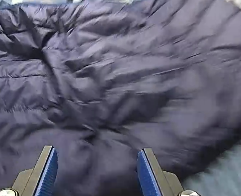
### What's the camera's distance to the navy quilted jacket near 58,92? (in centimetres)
Looks like 25.5 centimetres.

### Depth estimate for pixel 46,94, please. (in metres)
Pixel 46,94 sits about 0.250 metres away.

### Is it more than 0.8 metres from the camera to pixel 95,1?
No

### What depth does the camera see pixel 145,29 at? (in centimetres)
The depth is 36.9 centimetres.

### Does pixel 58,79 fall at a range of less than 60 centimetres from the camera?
Yes

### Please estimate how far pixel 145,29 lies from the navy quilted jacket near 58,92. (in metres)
Roughly 0.197 metres.

